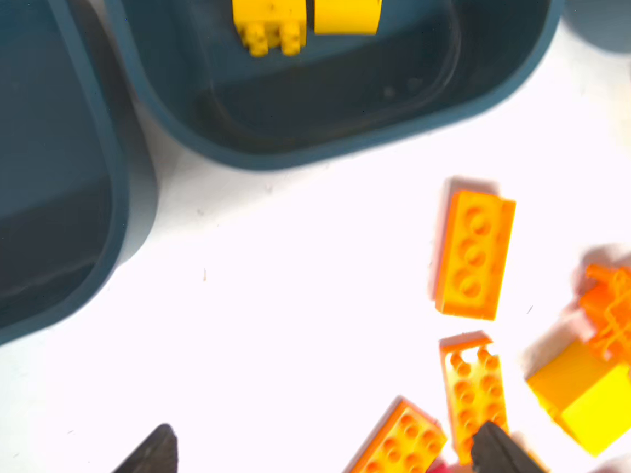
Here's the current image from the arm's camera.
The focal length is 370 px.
<question>Quick check: is the hand left or right of the orange brick at column 405, row 448 in the frame?
[1] left
[2] right</question>
<answer>1</answer>
<question>Which vertical direction in image space increases the gripper's clearance from the orange brick at column 405, row 448?
[1] up
[2] down</question>
<answer>1</answer>
<question>Would a 0.2 meters forward shift leave the gripper's fingertips beyond the orange brick at column 405, row 448?
[1] No
[2] Yes</question>
<answer>2</answer>
